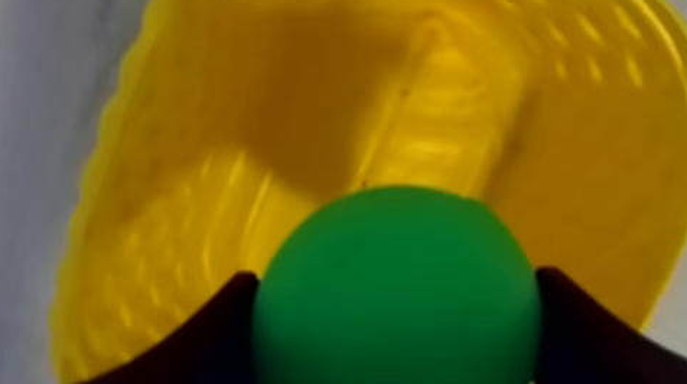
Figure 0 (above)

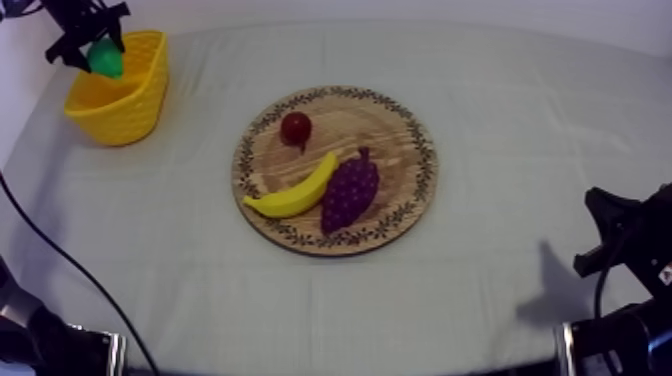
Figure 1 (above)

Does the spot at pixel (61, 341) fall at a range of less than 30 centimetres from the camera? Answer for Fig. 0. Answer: Yes
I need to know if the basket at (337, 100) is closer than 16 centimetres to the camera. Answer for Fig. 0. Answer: No
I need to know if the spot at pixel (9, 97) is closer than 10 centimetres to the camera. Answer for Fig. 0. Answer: No
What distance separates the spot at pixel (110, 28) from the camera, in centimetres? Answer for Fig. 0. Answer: The z-distance from the camera to the spot at pixel (110, 28) is 25.7 centimetres.
